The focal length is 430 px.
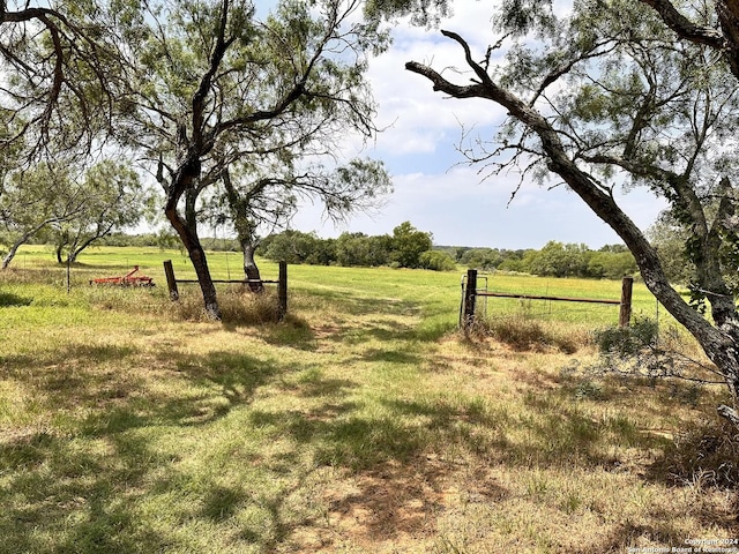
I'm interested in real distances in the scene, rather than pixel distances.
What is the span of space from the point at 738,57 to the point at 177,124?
434 inches

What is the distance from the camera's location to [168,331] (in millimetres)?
9477

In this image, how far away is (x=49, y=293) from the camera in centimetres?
1315

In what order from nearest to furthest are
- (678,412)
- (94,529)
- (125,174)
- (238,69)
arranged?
1. (94,529)
2. (678,412)
3. (238,69)
4. (125,174)

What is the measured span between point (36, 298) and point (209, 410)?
10.2m

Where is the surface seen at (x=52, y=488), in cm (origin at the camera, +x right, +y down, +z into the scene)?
(-249, 166, 340)

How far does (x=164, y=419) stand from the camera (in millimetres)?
4945

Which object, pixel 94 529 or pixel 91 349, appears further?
pixel 91 349

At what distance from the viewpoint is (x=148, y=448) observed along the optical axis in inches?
165

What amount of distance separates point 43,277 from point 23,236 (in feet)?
18.3

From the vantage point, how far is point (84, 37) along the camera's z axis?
5.87 meters

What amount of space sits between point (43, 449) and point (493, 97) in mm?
5923

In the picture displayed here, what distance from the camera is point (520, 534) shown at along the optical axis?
2.93m

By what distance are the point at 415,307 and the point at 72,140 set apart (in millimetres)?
14229

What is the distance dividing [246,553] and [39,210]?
2358 cm

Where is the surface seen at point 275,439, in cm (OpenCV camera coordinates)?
(-100, 173, 461)

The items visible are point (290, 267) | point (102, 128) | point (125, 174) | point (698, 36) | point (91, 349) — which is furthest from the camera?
point (290, 267)

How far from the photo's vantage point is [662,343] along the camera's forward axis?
8820mm

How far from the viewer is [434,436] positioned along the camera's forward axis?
475 centimetres

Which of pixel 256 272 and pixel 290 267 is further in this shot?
pixel 290 267

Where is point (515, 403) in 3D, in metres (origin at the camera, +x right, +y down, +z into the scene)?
(2.02, 1.75, 5.97)

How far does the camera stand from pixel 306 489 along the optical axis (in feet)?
11.9

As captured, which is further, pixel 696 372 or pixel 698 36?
pixel 696 372
